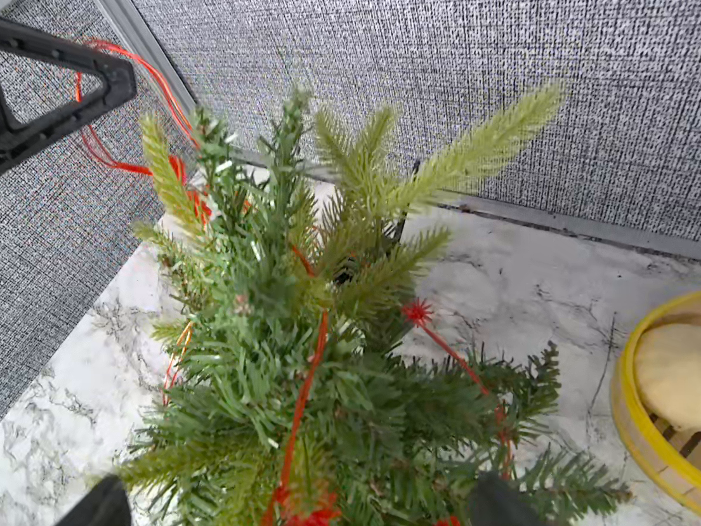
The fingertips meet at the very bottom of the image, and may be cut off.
Prompt: Report the distance the yellow-rimmed steamer basket at (694, 485) lies ahead of the fingertips along the gripper's heading. Report lengths in cm.
Response: Around 14.5 cm.

Prompt: Is the yellow-rimmed steamer basket at (694, 485) right of the gripper or left of it?
Response: Right.

